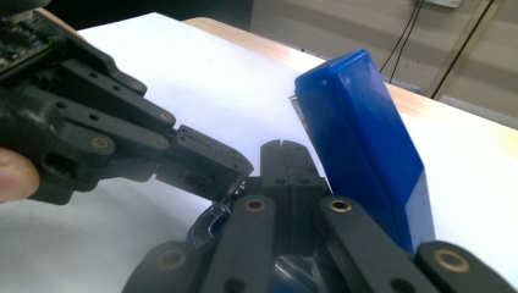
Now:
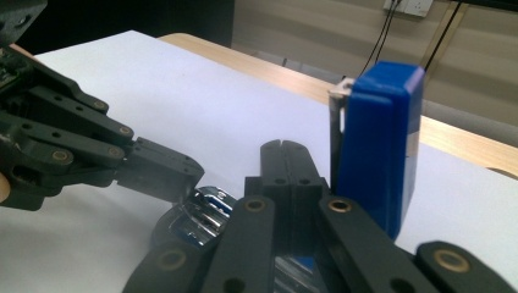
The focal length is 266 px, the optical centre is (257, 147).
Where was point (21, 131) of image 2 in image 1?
[56, 111]
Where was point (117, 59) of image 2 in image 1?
[141, 41]
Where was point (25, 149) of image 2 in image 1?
[60, 133]
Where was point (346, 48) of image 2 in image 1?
[368, 40]
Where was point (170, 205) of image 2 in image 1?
[209, 204]
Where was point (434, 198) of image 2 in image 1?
[499, 207]
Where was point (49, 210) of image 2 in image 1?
[76, 203]
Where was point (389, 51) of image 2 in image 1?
[413, 45]
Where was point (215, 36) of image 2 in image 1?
[234, 23]
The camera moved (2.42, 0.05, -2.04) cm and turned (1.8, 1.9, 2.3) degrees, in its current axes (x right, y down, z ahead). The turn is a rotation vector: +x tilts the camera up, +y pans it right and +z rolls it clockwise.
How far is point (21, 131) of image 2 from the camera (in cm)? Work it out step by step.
Same point in image 1: (56, 111)
Lens distortion: small
Without the rotation = (56, 111) rotated by (-1.8, -1.9, -2.3) degrees = (41, 127)
Disparity in x = 41 - 21 = 20 px
Pixels from centre = 41 - 257 = -216 px
Depth = (focal length * move right - pixels from centre * move ahead) / disparity = (266 * 2.42 - (-216) * (-2.04)) / 20 = (643.72 - 440.64) / 20 = 203.08 / 20 = 10.2 cm
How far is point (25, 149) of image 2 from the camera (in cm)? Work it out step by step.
Same point in image 1: (60, 133)
Lens distortion: small
Without the rotation = (60, 133) rotated by (-1.8, -1.9, -2.3) degrees = (46, 149)
Disparity in x = 46 - 25 = 21 px
Pixels from centre = 46 - 257 = -211 px
Depth = (focal length * move right - pixels from centre * move ahead) / disparity = (266 * 2.42 - (-211) * (-2.04)) / 21 = (643.72 - 430.44) / 21 = 213.28 / 21 = 10.2 cm
